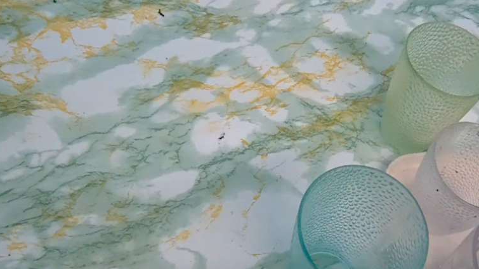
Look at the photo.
Question: Does a leftward nudge carry the pale green tumbler away from the centre or toward the centre of the image?
Answer: toward the centre

Question: If you covered the half of the photo that doesn't show the pale green tumbler, which half would stay visible, right or left?
Answer: right

